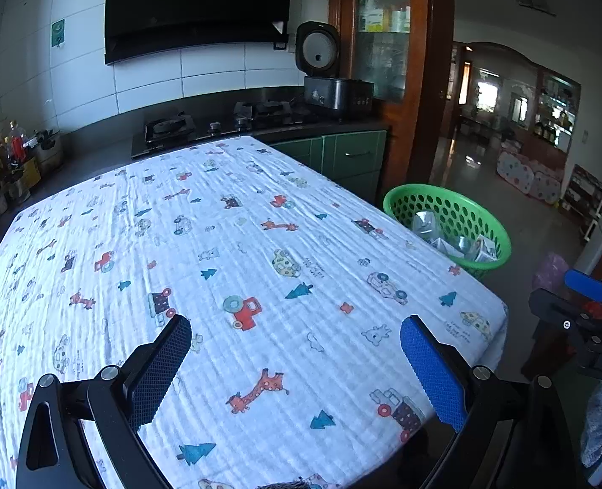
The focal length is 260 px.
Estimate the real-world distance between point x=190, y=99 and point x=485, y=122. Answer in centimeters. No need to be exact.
564 cm

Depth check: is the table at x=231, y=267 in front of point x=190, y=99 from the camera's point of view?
Yes

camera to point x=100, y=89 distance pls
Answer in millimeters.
752 mm

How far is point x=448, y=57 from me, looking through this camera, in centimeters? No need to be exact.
91 cm

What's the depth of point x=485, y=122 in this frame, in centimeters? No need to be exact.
402 cm

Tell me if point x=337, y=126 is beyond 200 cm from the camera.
No

